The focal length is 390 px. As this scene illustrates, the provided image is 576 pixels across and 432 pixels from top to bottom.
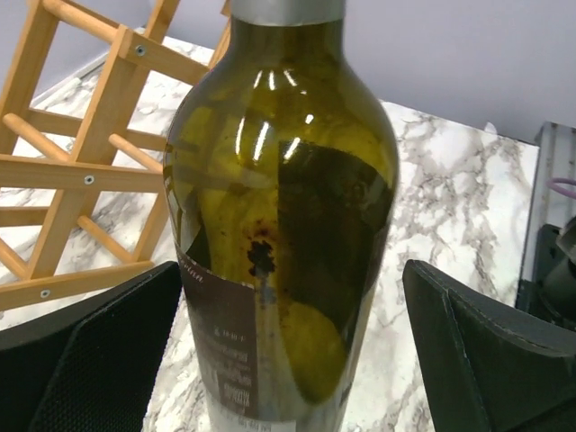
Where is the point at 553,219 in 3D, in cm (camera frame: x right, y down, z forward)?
(33.5, 0.4, 46.8)

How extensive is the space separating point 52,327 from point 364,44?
639 millimetres

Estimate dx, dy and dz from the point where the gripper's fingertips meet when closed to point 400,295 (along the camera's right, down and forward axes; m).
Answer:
(0.120, 0.065, 0.263)

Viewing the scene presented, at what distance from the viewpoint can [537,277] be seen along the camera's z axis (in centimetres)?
41.2

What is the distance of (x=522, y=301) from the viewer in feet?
1.313

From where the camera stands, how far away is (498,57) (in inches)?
21.32

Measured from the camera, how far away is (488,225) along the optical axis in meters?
0.467

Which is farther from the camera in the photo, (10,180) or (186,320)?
(186,320)

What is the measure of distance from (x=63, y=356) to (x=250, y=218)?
48 millimetres

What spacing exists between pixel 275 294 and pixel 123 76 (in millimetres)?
251

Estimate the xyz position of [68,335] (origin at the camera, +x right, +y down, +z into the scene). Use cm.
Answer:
(-4.5, 2.4, 8.2)

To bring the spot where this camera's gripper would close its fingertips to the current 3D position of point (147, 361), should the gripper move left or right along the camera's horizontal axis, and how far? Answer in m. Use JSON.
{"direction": "left", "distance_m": 0.044}

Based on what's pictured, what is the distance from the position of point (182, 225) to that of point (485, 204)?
1.549 ft

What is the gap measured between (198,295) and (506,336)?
0.083 m

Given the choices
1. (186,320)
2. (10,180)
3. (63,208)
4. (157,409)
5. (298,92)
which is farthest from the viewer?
(186,320)

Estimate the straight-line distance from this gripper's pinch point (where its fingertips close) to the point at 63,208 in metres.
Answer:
0.238

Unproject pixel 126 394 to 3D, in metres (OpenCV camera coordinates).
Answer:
(-0.043, 0.048, 0.106)

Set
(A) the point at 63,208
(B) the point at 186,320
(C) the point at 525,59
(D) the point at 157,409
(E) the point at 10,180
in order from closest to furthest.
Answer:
(E) the point at 10,180, (A) the point at 63,208, (D) the point at 157,409, (B) the point at 186,320, (C) the point at 525,59

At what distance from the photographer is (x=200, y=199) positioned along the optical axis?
0.332 feet

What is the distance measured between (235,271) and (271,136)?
0.122 ft

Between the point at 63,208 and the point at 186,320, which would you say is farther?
the point at 186,320

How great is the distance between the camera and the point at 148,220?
0.406m

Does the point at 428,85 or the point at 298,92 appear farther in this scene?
the point at 428,85

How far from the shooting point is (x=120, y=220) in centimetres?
47.7

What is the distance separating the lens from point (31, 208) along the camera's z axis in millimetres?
419

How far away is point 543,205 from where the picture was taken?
19.01 inches

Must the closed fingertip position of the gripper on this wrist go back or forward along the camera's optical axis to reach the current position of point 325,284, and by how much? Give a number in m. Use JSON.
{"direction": "back", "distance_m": 0.038}
